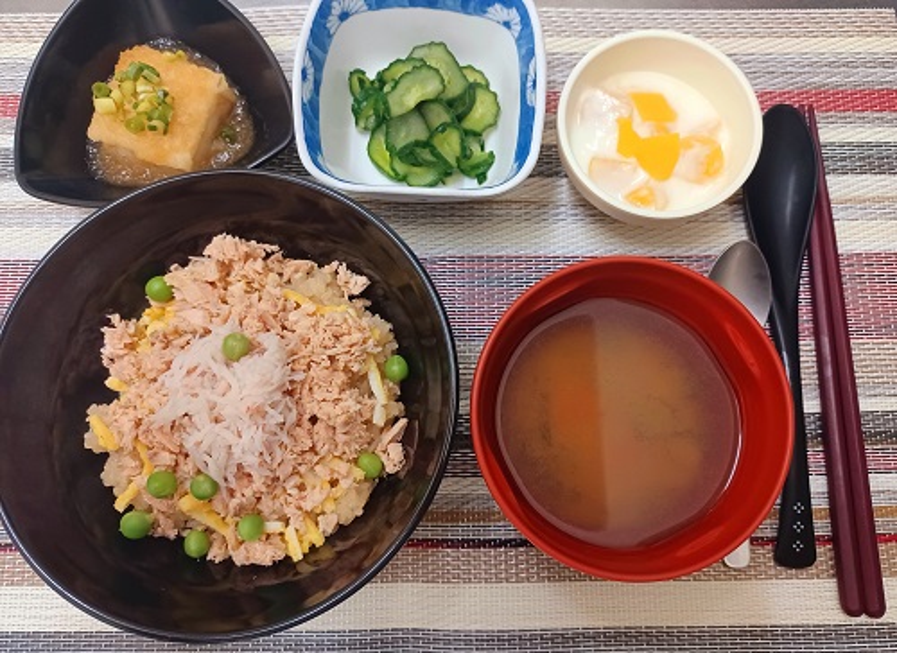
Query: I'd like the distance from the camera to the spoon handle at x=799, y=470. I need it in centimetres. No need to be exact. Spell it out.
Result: Fifty-one centimetres
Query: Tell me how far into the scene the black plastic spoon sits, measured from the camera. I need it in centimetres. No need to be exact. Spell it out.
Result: Fifty-three centimetres
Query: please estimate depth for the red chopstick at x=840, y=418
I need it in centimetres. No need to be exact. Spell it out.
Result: Fifty-three centimetres
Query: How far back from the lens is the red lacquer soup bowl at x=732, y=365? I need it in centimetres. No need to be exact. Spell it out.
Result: Forty-eight centimetres
